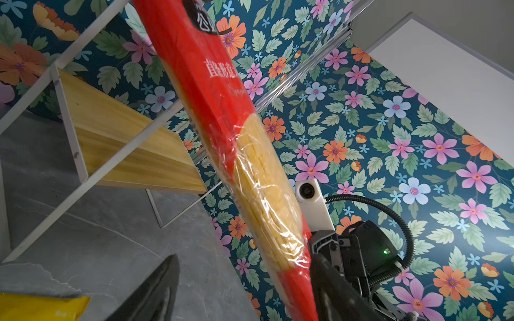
- sideways move to the yellow pack at pixel (57, 310): left by 23.5 cm
- fingertips to the yellow pack at pixel (57, 310) along approach axis: 6.3 cm
- the yellow pack at pixel (57, 310) height off gripper centerline, wrist view: down by 16.8 cm
